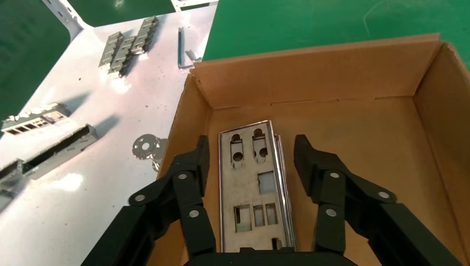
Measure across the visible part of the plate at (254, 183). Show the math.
Actual size ≈ 5.1 cm
Edges: (220, 187), (286, 185)
Size in the image = √((286 - 220)² + (187 - 185)²) = 66 px
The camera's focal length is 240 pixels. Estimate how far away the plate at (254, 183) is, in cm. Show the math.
Distance from the camera = focal length × actual size / size in the image = 240 × 5.1 / 66 = 18.5 cm
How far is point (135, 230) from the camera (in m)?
0.091
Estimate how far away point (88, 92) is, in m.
0.497
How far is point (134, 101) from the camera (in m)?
0.445
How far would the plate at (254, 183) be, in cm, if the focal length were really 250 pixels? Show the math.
Distance from the camera = focal length × actual size / size in the image = 250 × 5.1 / 66 = 19.3 cm
